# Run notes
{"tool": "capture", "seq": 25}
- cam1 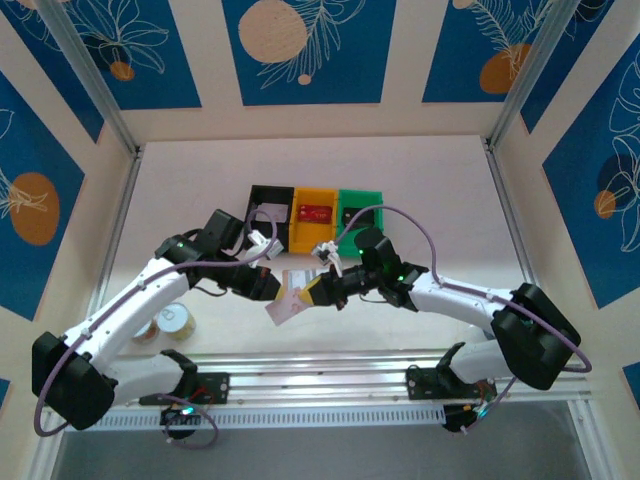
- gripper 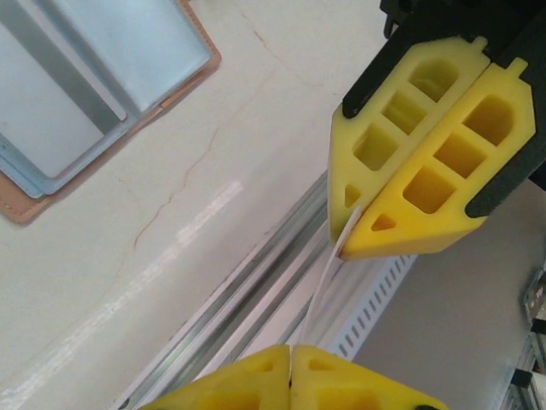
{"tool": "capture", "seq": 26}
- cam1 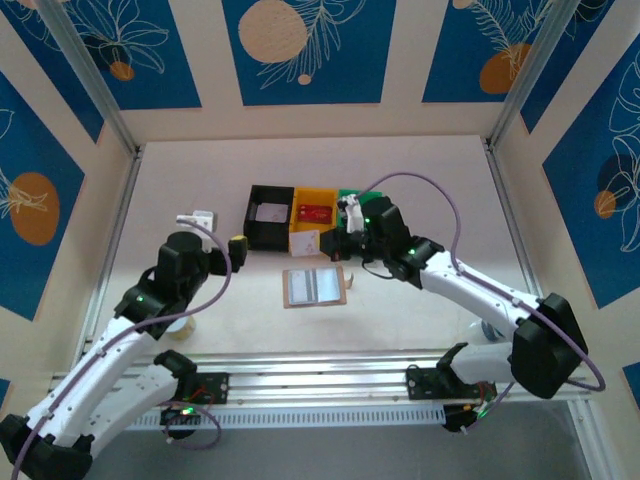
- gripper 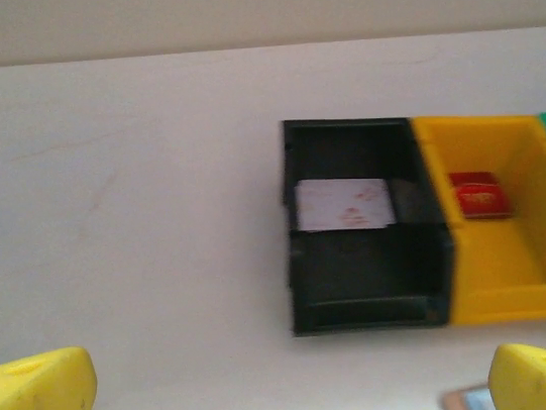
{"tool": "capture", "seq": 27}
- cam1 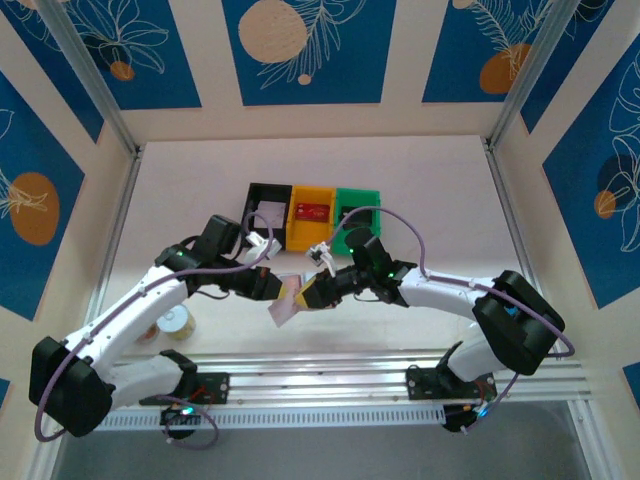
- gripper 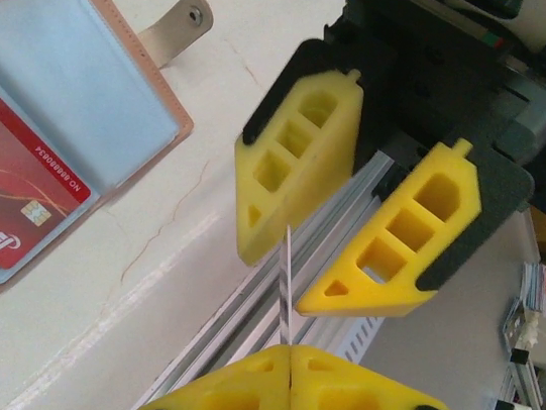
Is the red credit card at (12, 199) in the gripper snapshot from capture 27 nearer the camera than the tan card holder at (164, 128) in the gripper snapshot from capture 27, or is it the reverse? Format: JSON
{"result": "red credit card"}
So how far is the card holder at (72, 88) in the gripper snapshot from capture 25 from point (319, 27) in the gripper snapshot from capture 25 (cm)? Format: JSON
{"result_cm": 20.7}
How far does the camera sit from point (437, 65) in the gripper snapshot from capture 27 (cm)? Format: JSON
{"result_cm": 11.7}
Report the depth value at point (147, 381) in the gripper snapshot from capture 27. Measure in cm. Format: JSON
{"result_cm": 23.8}
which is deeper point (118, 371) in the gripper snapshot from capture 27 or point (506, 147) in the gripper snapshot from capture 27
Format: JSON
{"result": "point (118, 371) in the gripper snapshot from capture 27"}
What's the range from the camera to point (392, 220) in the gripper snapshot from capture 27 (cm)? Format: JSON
{"result_cm": 10.8}
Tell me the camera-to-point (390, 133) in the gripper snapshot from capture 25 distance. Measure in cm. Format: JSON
{"result_cm": 10.8}
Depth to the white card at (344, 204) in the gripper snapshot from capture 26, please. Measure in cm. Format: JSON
{"result_cm": 38.8}
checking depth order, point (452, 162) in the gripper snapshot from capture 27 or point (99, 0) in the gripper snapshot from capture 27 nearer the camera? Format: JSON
{"result": "point (452, 162) in the gripper snapshot from capture 27"}
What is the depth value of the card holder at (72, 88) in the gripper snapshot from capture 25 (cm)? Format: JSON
{"result_cm": 20.4}
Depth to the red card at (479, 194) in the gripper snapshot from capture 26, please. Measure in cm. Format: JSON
{"result_cm": 38.6}
